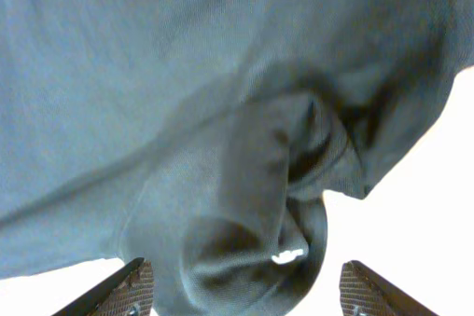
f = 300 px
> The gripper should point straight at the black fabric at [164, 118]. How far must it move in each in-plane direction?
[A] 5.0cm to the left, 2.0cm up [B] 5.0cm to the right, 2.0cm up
A
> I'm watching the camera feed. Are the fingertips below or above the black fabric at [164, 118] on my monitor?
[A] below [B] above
A
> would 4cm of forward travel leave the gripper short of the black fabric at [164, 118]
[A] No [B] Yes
B
